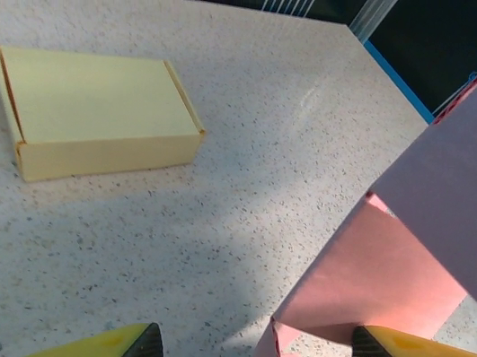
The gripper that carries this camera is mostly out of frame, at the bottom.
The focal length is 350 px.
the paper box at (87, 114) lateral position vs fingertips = Left 14 centimeters.
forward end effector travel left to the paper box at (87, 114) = 22 centimeters.
